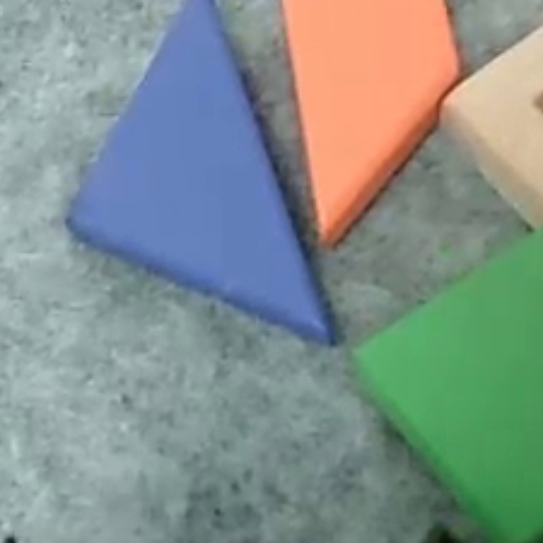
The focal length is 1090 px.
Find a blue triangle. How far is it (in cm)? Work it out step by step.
Pixel: (199, 177)
Edges: (73, 235), (274, 158)
Size in the image = √((274 − 73)² + (235 − 158)²) = 215 px
Physical size ≈ 3.4 cm
Distance from the camera = focal length × physical size / size in the image = 1090 × 3.4 / 215 = 17.2 cm
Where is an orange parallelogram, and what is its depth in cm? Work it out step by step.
Pixel: (368, 44)
Edges: (289, 59), (454, 34)
Size in the image = √((454 − 289)² + (59 − 34)²) = 167 px
Physical size ≈ 2.6 cm
Distance from the camera = focal length × physical size / size in the image = 1090 × 2.6 / 167 = 17.0 cm
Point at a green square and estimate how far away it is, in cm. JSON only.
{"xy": [536, 382], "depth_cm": 15.1}
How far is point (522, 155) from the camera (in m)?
0.16
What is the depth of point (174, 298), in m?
0.18
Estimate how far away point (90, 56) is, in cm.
19.5
